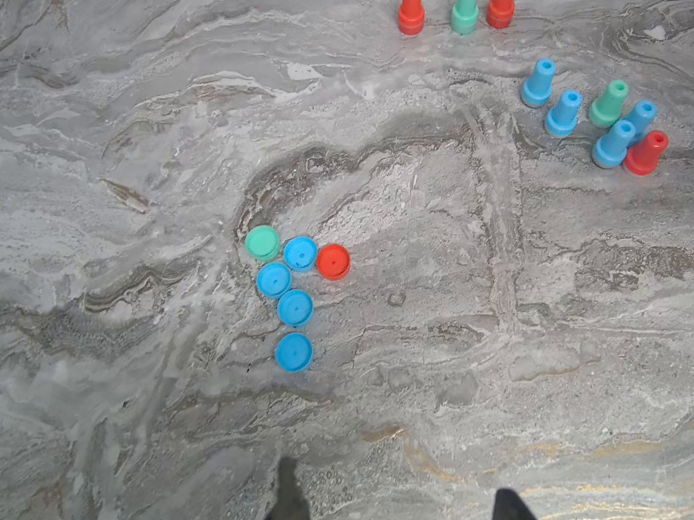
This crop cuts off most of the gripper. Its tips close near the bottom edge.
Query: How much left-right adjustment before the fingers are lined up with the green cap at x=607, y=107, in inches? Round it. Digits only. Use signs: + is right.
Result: 7
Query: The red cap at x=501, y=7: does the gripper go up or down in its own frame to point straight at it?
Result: up
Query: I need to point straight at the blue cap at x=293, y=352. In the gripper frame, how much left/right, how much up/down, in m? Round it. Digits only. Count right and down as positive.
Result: -0.08, 0.09
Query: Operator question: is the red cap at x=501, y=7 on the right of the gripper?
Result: yes
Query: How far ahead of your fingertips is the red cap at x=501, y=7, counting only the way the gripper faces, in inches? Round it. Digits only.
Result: 16
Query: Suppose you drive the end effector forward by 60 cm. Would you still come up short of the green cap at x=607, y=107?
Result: no
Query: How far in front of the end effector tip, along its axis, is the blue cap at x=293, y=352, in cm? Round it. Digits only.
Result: 18
